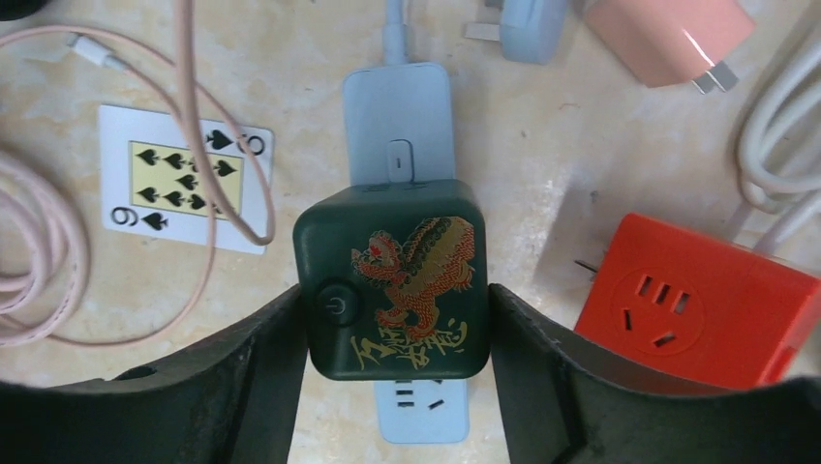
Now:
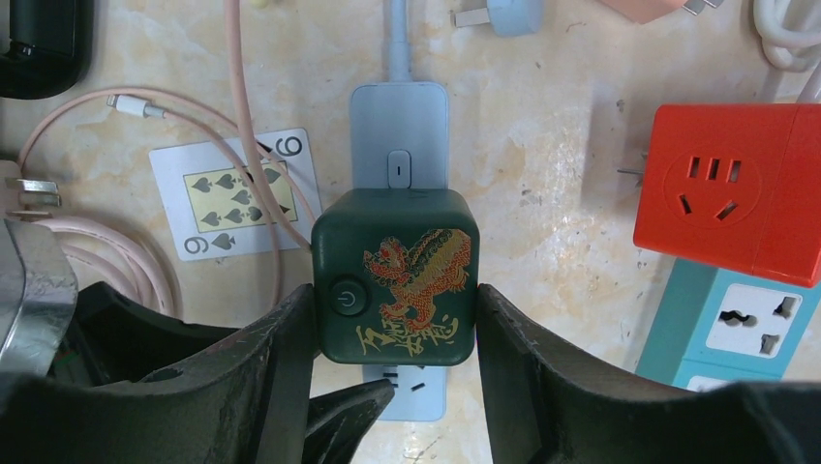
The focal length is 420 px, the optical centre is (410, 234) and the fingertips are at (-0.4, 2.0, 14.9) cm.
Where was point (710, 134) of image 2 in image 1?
[667, 258]
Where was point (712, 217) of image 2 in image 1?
[649, 342]
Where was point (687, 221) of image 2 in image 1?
[625, 338]
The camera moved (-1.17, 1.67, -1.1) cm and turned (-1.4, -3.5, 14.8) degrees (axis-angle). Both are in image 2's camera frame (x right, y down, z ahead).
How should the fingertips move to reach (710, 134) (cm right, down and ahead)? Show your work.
Match in image 1: (667, 258)
Lens distortion: small
Corrected for the turn = (667, 258) rotated by (1.4, 3.5, -14.8) degrees = (700, 176)
Disparity in y = 176 - 134 = 42 px
Pixels from centre = 176 - 234 = -58 px
Depth = (focal length * move down - pixels from centre * move ahead) / disparity = (420 * 1.67 - (-58) * (-1.1)) / 42 = (701.4 - 63.8) / 42 = 637.6 / 42 = 15.2 cm
Right of the camera: about 11.0 cm
Down from the camera: about -3.7 cm
From the fingertips = (right, down, depth) - fingertips = (11.0, -3.7, 15.2) - (-0.4, 2.0, 14.9) = (11.4, -5.7, 0.3) cm
If I closed now, would that point be between the fingertips? no
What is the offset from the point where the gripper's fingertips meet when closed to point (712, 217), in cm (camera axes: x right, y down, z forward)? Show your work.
Match in image 1: (649, 342)
Lens distortion: small
Corrected for the turn = (649, 342) rotated by (1.4, 3.5, -14.8) degrees = (702, 265)
Disparity in y = 265 - 217 = 48 px
Pixels from centre = 265 - 234 = 31 px
Depth = (focal length * move down - pixels from centre * move ahead) / disparity = (420 * 1.67 - 31 * (-1.1)) / 48 = (701.4 - (-34.1)) / 48 = 735.5 / 48 = 15.3 cm
Right of the camera = (x - centre x) * depth / focal length = (712 - 410) * 15.3 / 420 = 11.0 cm
Down from the camera = (y - centre y) * depth / focal length = (217 - 234) * 15.3 / 420 = -0.6 cm
From the fingertips = (right, down, depth) - fingertips = (11.0, -0.6, 15.3) - (-0.4, 2.0, 14.9) = (11.4, -2.6, 0.4) cm
If I closed now, would that point be between the fingertips? no
